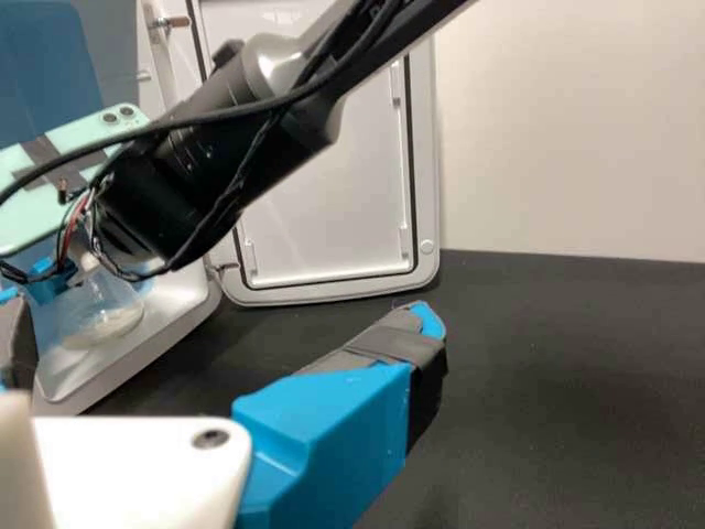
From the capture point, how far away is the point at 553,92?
0.58 metres

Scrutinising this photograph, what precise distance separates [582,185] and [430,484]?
0.44m

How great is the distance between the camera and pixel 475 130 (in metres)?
0.63

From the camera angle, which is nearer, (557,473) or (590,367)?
(557,473)

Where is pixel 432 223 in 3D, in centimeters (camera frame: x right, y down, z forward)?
(9.4, -4.9, 55.8)

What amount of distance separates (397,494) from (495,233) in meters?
0.43

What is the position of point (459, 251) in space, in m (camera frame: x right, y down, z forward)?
(0.157, -0.021, 0.702)

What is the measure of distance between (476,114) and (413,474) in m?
0.45

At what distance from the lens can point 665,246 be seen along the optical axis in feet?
2.00

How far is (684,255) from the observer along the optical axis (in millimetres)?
606

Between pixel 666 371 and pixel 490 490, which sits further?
pixel 666 371

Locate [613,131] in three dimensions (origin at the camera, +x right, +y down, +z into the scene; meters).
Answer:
(0.304, -0.156, 0.578)

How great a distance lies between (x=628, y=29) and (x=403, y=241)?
1.072ft

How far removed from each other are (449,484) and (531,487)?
0.169 feet

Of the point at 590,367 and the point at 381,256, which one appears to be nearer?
the point at 590,367

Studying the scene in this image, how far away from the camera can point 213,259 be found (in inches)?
23.26

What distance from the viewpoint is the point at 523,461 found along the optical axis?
1.125 feet

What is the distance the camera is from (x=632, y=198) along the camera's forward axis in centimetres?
60.0

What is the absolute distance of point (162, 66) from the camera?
0.49 meters

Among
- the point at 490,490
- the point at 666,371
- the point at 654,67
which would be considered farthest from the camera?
the point at 654,67

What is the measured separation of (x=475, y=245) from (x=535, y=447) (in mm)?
379

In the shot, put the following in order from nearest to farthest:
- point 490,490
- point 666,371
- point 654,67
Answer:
point 490,490 → point 666,371 → point 654,67

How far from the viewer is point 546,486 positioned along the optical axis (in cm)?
32.2
